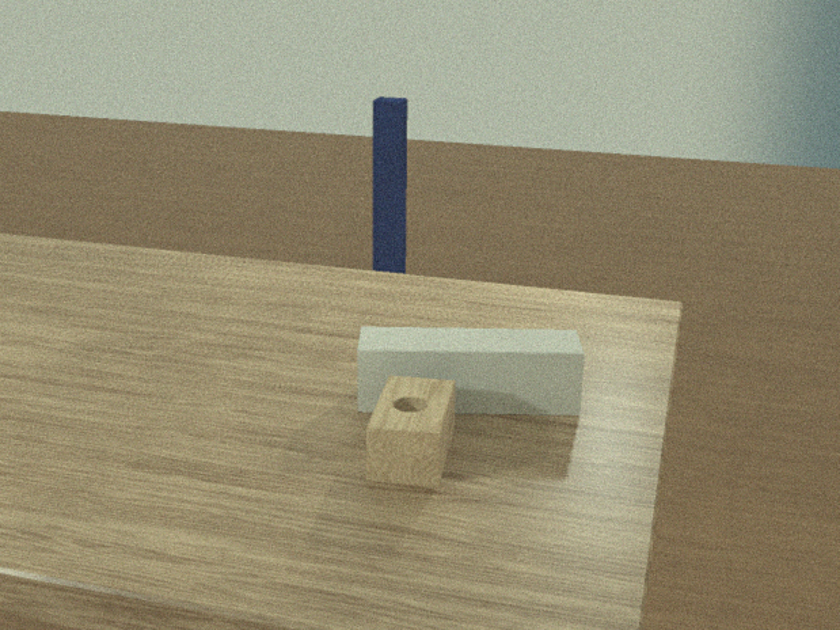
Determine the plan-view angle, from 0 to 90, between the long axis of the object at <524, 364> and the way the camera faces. ~90 degrees
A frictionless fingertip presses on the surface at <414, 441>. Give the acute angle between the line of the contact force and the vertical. ~90 degrees
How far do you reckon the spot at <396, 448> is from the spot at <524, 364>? ~5.0 inches
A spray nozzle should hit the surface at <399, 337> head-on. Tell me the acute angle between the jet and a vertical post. ~0 degrees
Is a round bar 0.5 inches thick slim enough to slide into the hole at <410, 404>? yep
